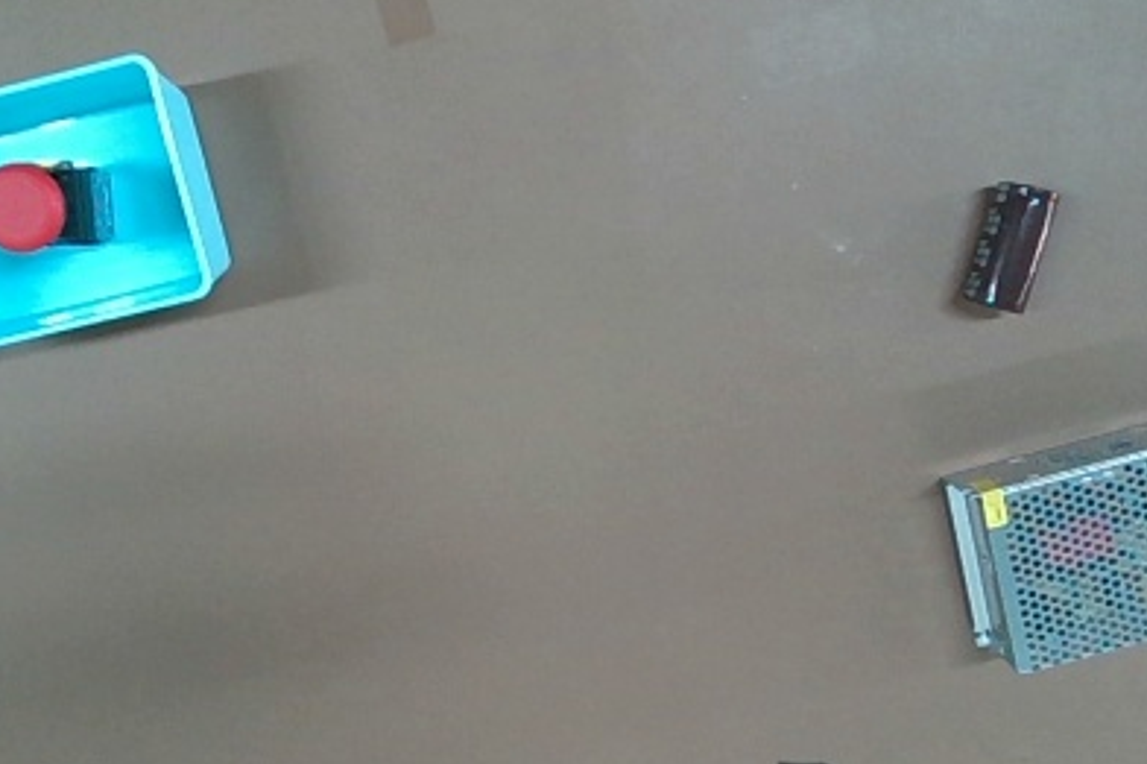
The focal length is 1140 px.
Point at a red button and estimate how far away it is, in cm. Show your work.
Pixel: (19, 200)
Endpoints: (20, 165), (20, 250)
Size in the image = 250 − 165 = 85 px
Physical size ≈ 3.6 cm
Depth = focal length × physical size / size in the image = 1140 × 3.6 / 85 = 48.3 cm
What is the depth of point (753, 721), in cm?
60.7
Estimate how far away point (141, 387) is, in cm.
57.6
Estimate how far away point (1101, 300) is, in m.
0.576
